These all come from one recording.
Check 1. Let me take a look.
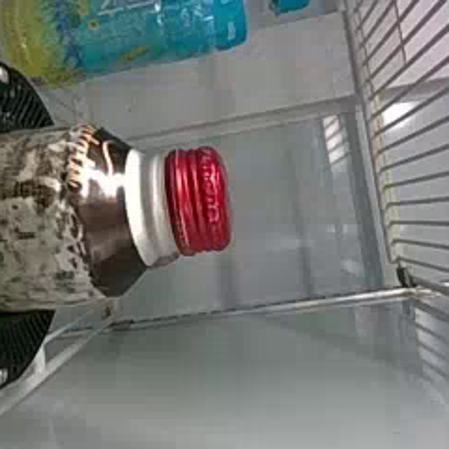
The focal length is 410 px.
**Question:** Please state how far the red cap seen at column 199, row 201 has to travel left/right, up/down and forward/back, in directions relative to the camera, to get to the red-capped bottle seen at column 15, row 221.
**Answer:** Left 6.0 cm, down 0.7 cm, back 0.4 cm

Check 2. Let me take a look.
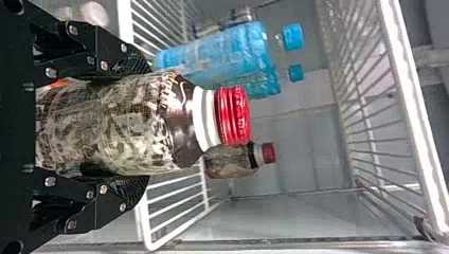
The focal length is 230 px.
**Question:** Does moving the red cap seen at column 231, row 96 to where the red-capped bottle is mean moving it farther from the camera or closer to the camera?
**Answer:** Farther

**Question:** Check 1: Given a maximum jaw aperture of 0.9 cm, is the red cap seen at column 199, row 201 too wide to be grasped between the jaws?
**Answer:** Yes

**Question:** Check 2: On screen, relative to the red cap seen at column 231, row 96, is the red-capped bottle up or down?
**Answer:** Down

